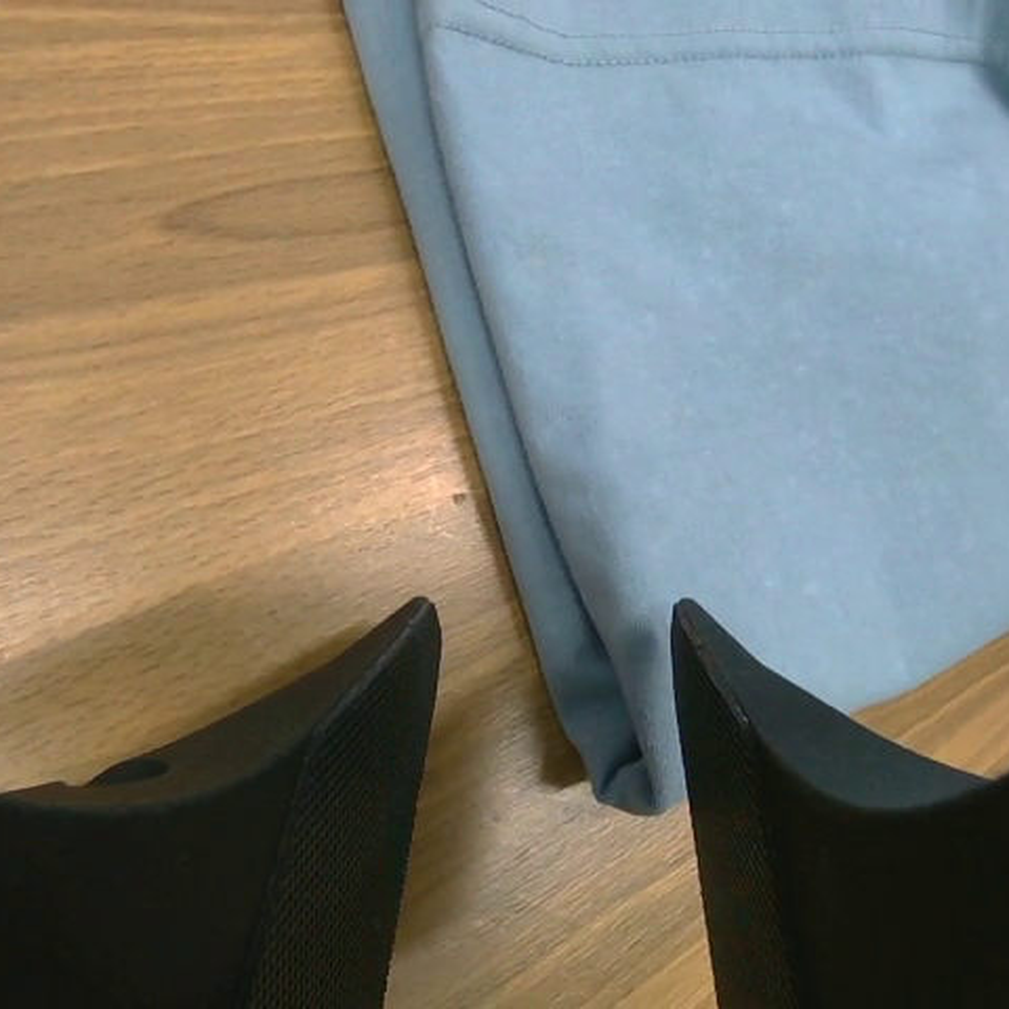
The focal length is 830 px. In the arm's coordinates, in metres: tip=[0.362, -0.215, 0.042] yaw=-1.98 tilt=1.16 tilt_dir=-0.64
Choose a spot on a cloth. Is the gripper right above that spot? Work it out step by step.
Cloth: pixel (816, 362)
Spot straight below the gripper: (497, 630)
Error right in the picture ≈ 0.076 m
Error up in the picture ≈ 0.068 m
Picture right, in the arm's axes = (cos(yaw), sin(yaw)) = (cos(-1.98), sin(-1.98)) = (-0.398, -0.917)
Picture up, in the arm's axes = (-sin(yaw), cos(yaw)) = (0.917, -0.398)
Move = error right × picture right + error up × picture up = 0.076 × (-0.398, -0.917) + 0.068 × (0.917, -0.398) = (0.032, -0.097) m
Target = tip + move = (0.362, -0.215) + (0.032, -0.097) = (0.394, -0.312) m
Distance to move = √(0.032² + (-0.097)²) = 0.102 m
Lined up (within 0.02 m)? 0.102 ≥ 0.02, so no
